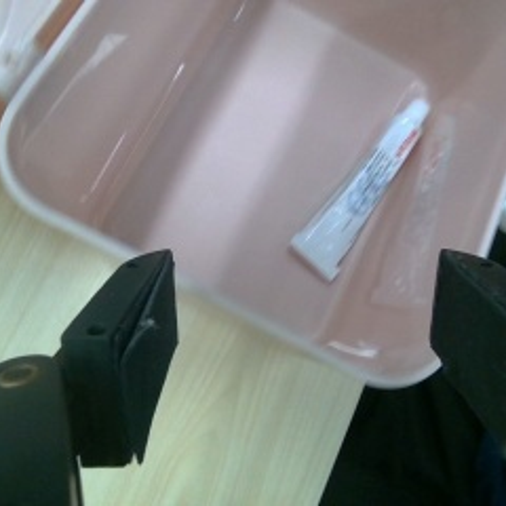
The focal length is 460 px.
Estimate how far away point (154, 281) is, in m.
0.089
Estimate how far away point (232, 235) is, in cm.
27.2
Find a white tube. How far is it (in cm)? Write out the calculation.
Position in the image: (363, 190)
Edges: (309, 263), (420, 130)
Apparent span = √((420 − 309)² + (263 − 130)²) = 173 px
Physical span ≈ 11.0 cm
Distance = focal length × physical span / apparent span = 460 × 11.0 / 173 = 29.2 cm
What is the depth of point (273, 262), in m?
0.273
